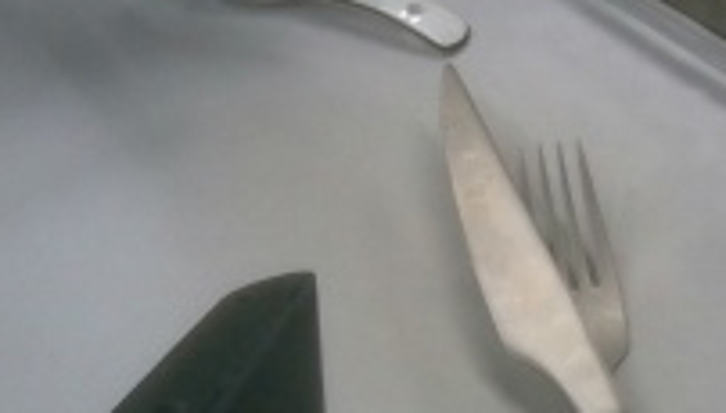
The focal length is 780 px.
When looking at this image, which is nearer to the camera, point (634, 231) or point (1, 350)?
point (634, 231)

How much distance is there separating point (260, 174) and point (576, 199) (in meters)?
0.10

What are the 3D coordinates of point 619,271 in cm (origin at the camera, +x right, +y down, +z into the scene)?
(7.0, 1.7, 20.5)

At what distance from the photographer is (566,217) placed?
0.22m

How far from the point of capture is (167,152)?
279 mm

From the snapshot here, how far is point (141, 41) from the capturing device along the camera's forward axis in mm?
326

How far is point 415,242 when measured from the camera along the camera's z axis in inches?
8.97

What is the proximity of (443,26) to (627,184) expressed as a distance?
0.10 meters

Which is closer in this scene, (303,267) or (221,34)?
(303,267)

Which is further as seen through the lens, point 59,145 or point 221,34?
point 221,34

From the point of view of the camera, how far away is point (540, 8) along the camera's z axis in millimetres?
290

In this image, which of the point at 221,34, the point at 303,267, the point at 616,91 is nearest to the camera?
the point at 303,267

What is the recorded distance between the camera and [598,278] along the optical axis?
20.2cm

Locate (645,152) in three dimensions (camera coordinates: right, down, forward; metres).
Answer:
(0.086, -0.017, 0.231)

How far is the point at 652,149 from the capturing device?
9.12 inches

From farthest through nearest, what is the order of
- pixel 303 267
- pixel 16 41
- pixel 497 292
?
pixel 16 41
pixel 303 267
pixel 497 292

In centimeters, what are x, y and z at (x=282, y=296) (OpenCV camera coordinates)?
(-0.9, 1.0, 9.2)

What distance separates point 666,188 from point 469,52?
0.308 feet

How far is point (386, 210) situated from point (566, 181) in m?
0.06

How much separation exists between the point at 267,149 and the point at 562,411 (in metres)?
0.14

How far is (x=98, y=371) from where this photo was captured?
0.22 m

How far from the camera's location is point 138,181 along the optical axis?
272 millimetres

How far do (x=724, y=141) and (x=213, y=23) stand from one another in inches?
7.87
